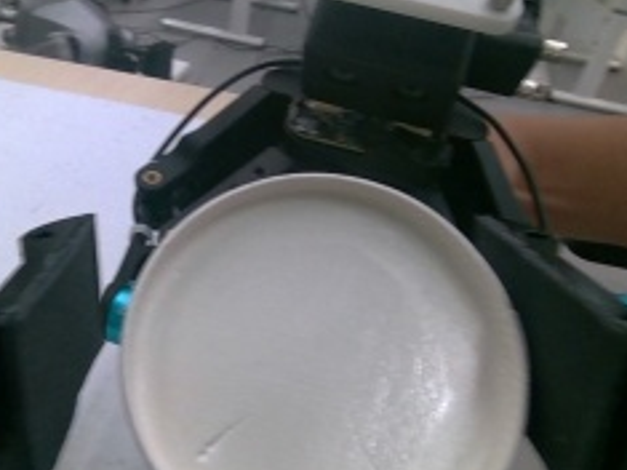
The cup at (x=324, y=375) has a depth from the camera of 0.086 m.
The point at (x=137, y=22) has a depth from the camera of 2.633 m.
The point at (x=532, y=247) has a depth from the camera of 0.098 m.
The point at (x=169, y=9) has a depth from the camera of 2.866 m.
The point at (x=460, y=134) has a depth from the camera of 0.182 m.
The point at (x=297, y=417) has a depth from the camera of 0.083 m.
